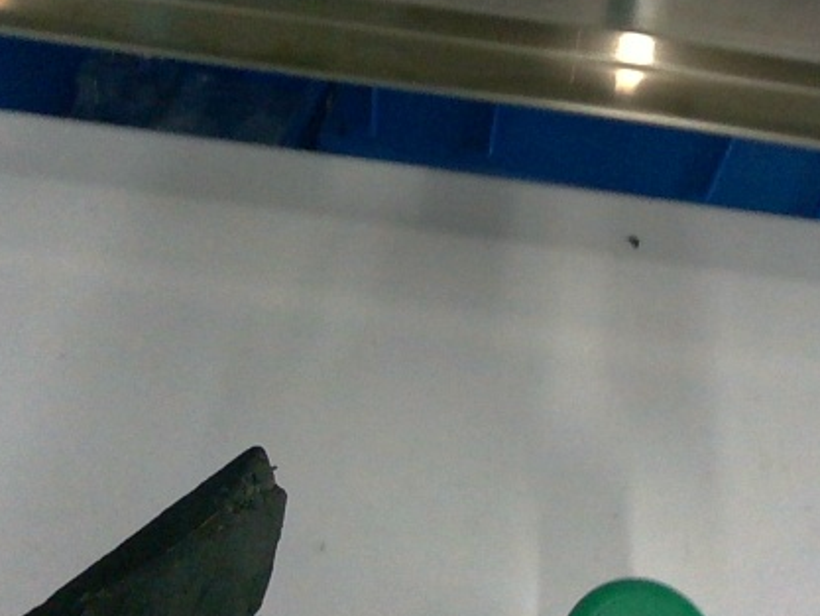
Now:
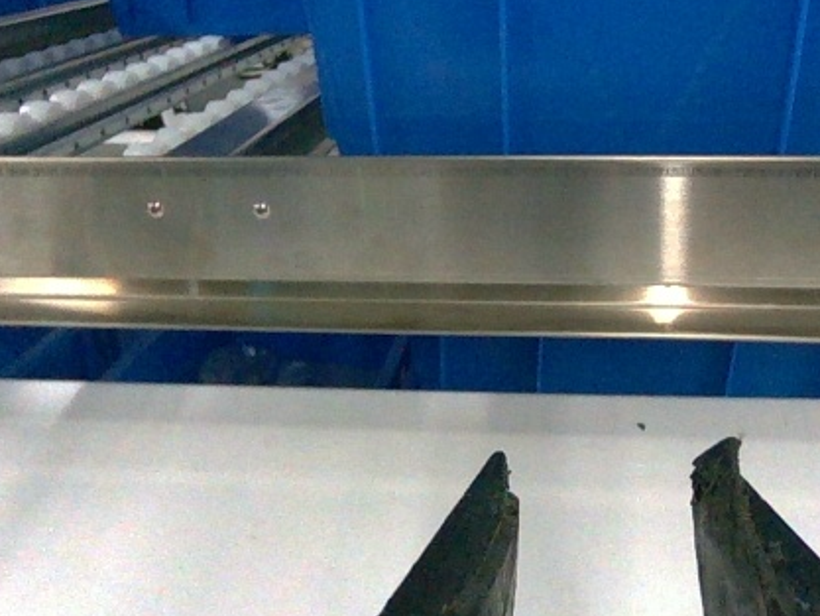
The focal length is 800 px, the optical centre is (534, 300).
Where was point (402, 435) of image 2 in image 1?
[292, 221]
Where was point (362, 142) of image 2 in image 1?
out of view
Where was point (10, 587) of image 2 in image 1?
out of view
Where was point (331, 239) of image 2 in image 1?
out of view
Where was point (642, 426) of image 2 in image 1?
[635, 241]
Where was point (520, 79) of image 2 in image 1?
out of view
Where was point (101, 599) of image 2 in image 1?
out of view
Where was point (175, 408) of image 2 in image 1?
out of view
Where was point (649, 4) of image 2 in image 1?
out of view
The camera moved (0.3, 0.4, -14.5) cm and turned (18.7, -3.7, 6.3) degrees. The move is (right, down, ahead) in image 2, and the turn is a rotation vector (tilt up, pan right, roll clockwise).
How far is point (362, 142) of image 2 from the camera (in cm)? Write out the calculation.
In image 1: out of view, so can't triangulate
Depth ≈ 39.5 cm
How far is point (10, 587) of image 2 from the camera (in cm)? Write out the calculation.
In image 1: out of view, so can't triangulate
Depth ≈ 40.0 cm
